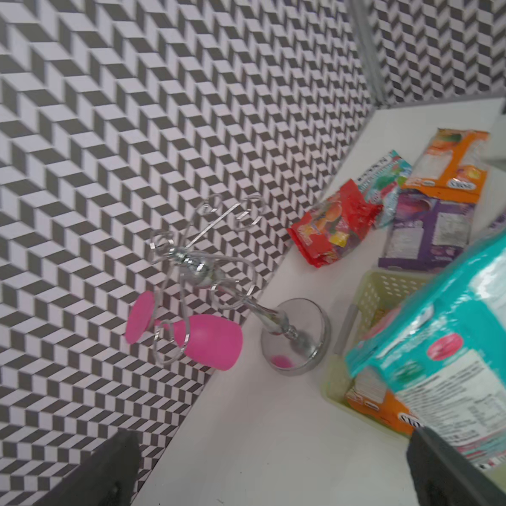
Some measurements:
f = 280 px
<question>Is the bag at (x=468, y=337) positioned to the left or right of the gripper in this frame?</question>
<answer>right</answer>
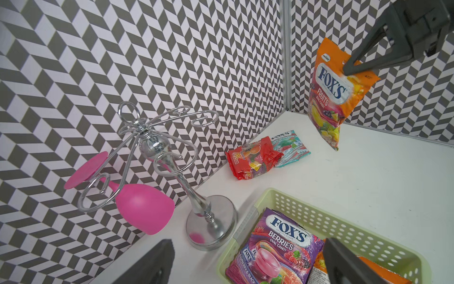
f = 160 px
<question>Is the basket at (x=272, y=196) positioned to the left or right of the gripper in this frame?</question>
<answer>right</answer>
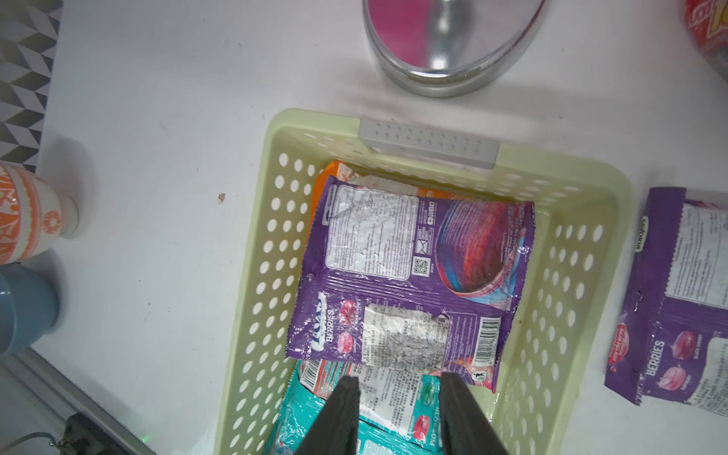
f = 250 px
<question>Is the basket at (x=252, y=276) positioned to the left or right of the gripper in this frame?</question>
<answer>left</answer>
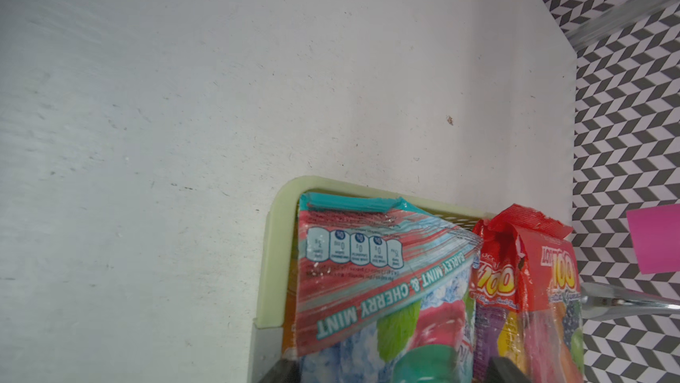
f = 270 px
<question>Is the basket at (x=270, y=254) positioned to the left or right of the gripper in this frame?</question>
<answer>left</answer>
